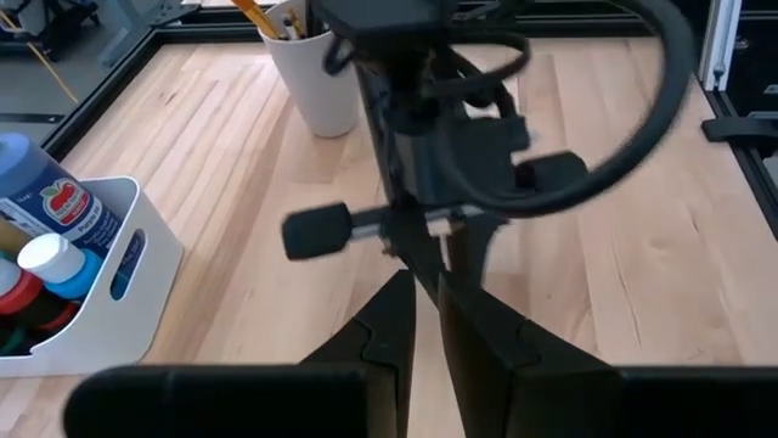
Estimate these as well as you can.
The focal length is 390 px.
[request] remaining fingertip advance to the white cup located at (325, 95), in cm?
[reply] 32.2
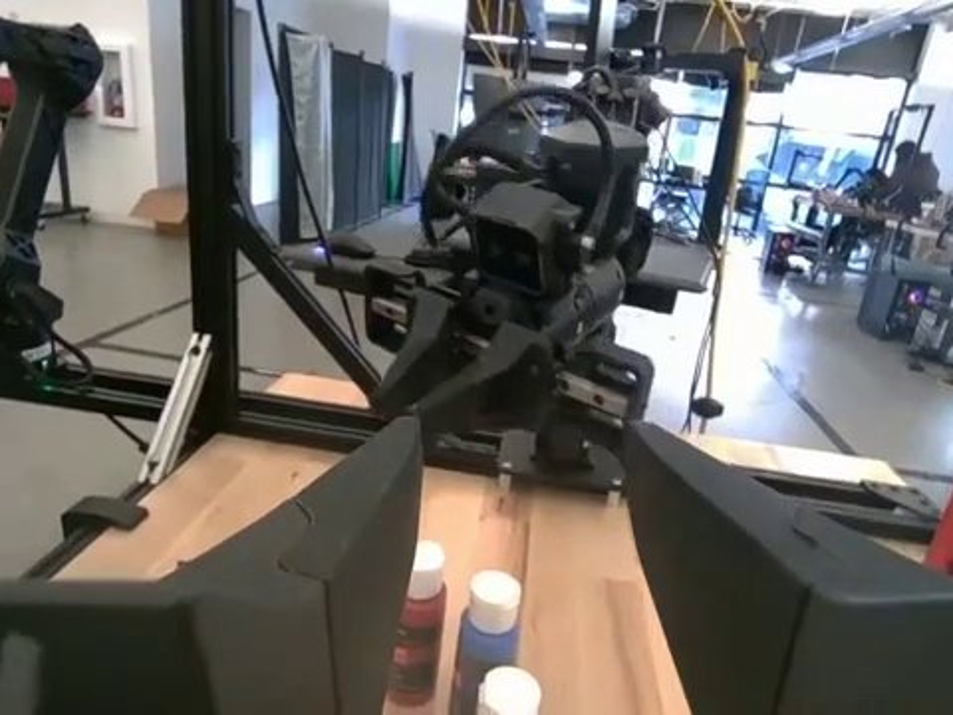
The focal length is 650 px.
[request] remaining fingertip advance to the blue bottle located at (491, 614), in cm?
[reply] 17.3
